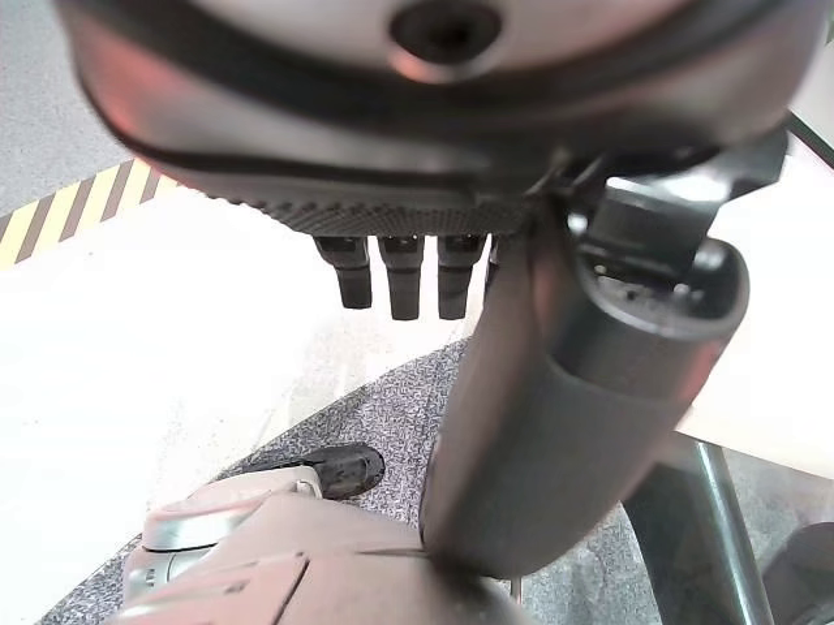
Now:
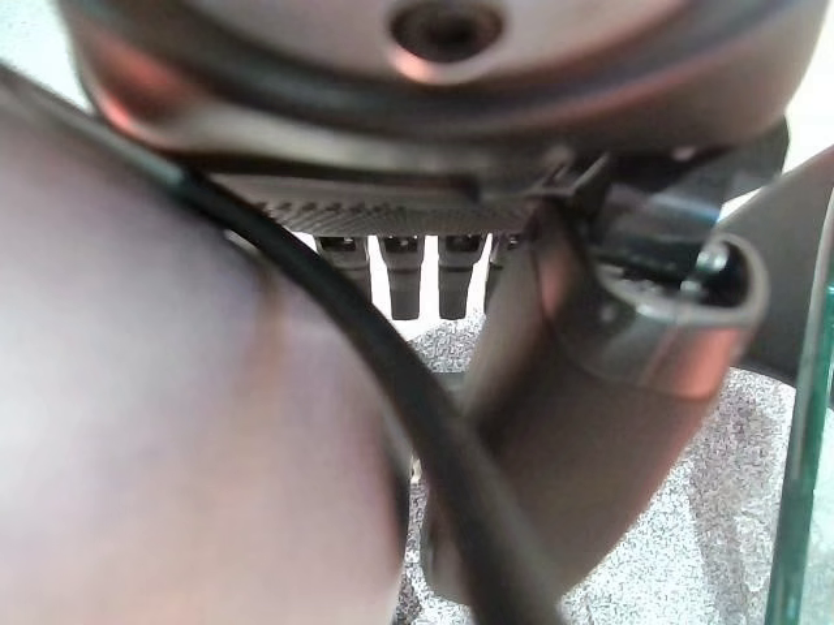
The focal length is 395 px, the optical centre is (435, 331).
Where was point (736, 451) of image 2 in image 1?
hidden
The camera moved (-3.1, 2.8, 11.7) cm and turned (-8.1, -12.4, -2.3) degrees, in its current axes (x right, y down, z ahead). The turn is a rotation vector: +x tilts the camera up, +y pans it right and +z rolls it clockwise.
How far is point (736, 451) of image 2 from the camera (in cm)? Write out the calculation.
Same point in image 1: hidden, so can't triangulate
Estimated depth ~ 52.2 cm
